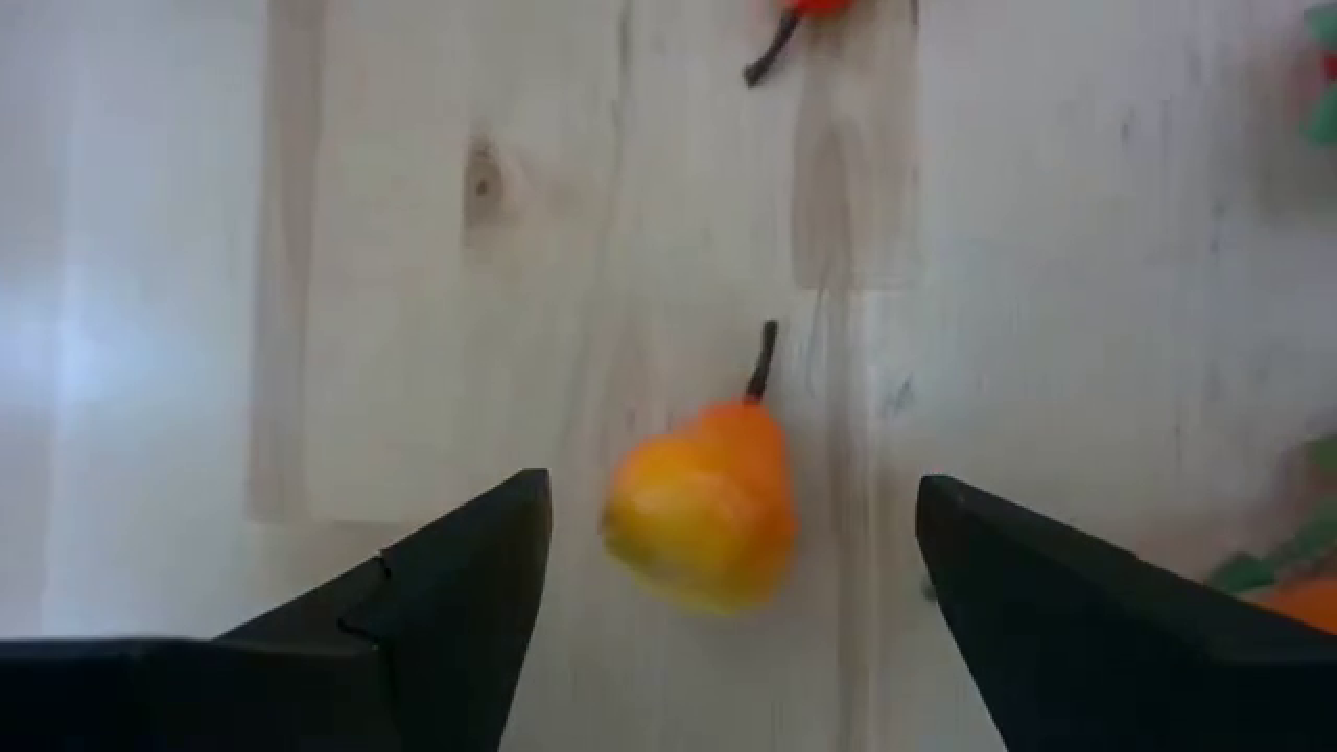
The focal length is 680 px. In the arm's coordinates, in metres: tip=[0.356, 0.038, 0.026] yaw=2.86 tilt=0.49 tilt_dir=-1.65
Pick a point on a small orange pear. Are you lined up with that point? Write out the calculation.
Small orange pear: at (705, 508)
Where the gripper would land: (737, 500)
Offset right in the picture ≈ -0.004 m
Offset up in the picture ≈ 0.000 m
Picture right, in the arm's axes = (cos(yaw), sin(yaw)) = (cos(2.86), sin(2.86)) = (-0.961, 0.278)
Picture up, in the arm's axes = (-sin(yaw), cos(yaw)) = (-0.278, -0.961)
Move = offset right × picture right + offset up × picture up = -0.004 × (-0.961, 0.278) + 0.000 × (-0.278, -0.961) = (0.004, -0.001) m
Goal = tip + move = (0.356, 0.038) + (0.004, -0.001) = (0.360, 0.037) m
Length of the move = √(0.004² + (-0.001)²) = 0.004 m
Lined up (within 0.02 m)? 0.004 < 0.02, so yes
